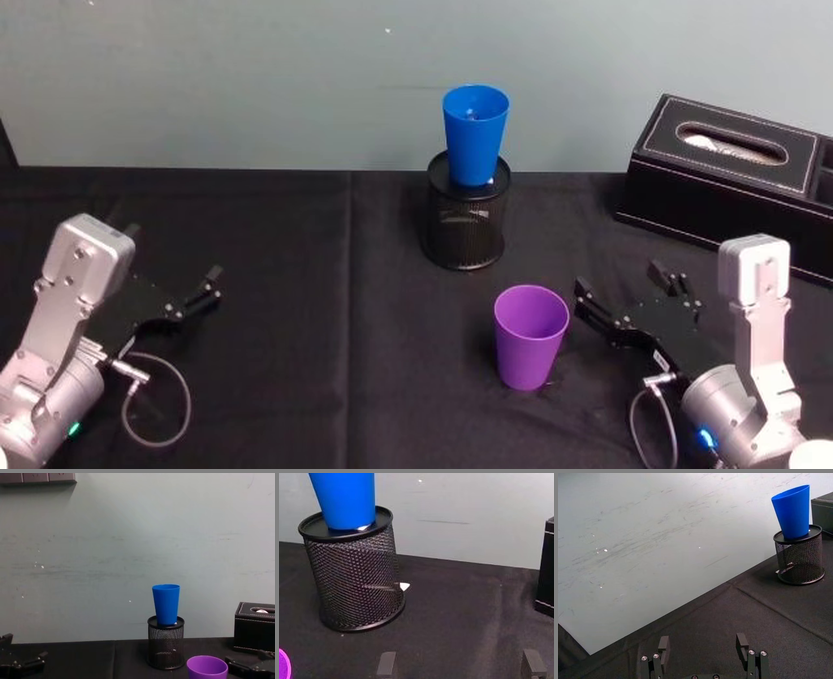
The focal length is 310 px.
[request] Point x=528, y=506 or point x=430, y=656: which one is farther away from the camera?
[reply] Point x=528, y=506
[request] The blue cup near x=340, y=476 or point x=402, y=573: which one is farther away from the camera?
[reply] Point x=402, y=573
[request] Point x=414, y=594 or point x=468, y=495: which one is farther away from the camera?
[reply] Point x=468, y=495
[request] Point x=547, y=566 or point x=446, y=611: which one is farther away from the camera?
[reply] Point x=446, y=611
